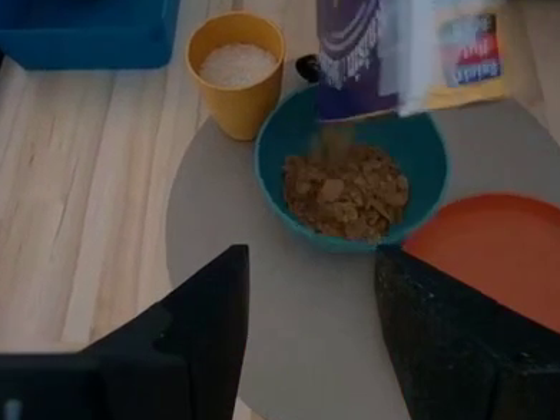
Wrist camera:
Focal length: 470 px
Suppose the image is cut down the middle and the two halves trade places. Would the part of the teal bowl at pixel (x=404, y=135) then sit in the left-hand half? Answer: yes
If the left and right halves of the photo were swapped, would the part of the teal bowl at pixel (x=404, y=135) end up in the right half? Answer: no
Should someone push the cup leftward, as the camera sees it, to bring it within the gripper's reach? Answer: no
